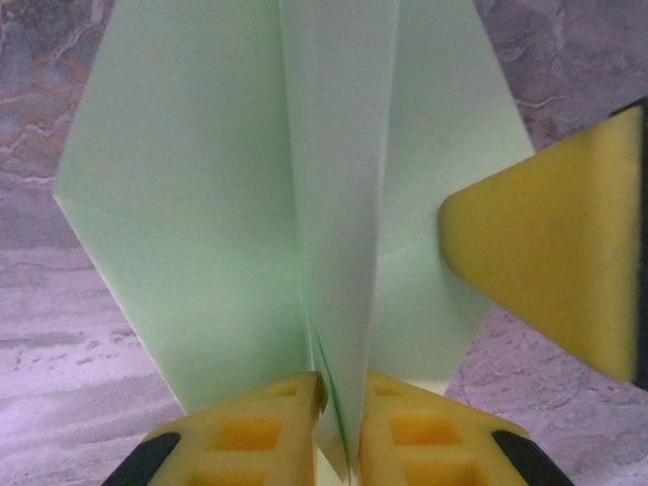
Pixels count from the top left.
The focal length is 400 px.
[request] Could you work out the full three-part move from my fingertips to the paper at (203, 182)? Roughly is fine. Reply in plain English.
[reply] Should be 3 centimetres to the left, 5 centimetres up and 1 centimetre forward.
